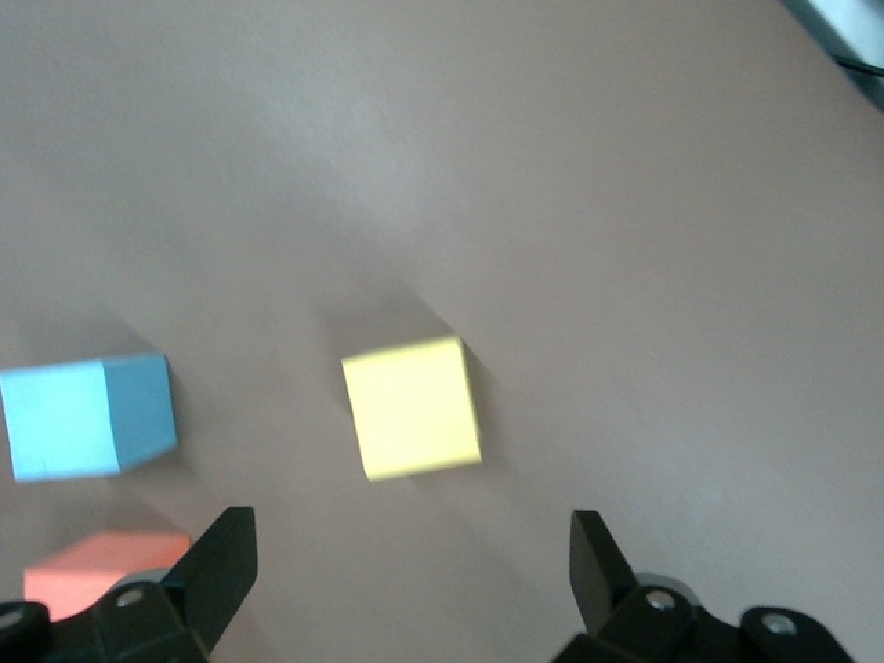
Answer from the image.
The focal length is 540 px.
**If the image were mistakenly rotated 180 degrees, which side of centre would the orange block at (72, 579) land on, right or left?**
Right

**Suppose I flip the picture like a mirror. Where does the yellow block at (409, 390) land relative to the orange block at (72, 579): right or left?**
Left

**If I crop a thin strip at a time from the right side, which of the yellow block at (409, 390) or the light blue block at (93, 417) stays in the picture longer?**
The light blue block

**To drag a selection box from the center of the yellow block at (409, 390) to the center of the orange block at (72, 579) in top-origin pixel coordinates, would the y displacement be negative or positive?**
Positive

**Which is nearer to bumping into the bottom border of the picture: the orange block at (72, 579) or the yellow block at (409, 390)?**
The orange block

